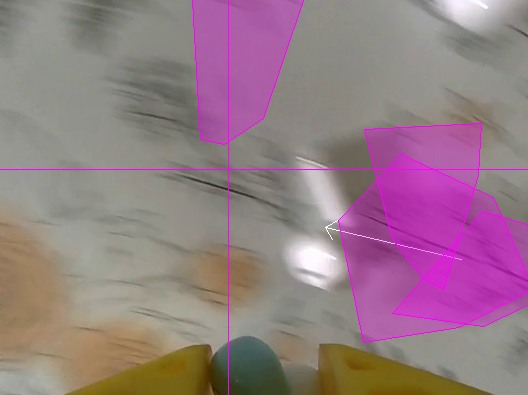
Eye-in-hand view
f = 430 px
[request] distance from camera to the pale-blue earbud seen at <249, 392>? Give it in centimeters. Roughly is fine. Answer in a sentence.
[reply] The z-distance from the camera to the pale-blue earbud seen at <249, 392> is 8 cm.
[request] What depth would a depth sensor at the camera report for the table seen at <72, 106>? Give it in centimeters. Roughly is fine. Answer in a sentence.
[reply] From where the picture was taken, the table seen at <72, 106> is about 9 cm away.
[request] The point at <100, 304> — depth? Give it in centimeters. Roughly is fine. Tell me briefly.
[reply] The camera depth at the point at <100, 304> is 10 cm.
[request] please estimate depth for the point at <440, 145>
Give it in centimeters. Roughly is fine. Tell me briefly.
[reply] The point at <440, 145> is at a depth of 10 cm.
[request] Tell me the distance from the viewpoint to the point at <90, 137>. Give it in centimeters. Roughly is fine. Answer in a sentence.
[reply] Seen from the camera, the point at <90, 137> lies at a depth of 9 cm.
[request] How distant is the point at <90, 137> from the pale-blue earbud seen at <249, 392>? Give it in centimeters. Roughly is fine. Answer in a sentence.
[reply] The Euclidean distance from the pale-blue earbud seen at <249, 392> to the point at <90, 137> measures 6 cm.
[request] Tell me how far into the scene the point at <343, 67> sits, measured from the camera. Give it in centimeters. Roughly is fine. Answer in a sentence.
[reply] Looking through the camera, the point at <343, 67> is about 10 cm away.
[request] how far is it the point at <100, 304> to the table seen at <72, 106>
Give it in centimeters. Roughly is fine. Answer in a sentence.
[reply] Between the point at <100, 304> and the table seen at <72, 106>, the distance is 5 cm.
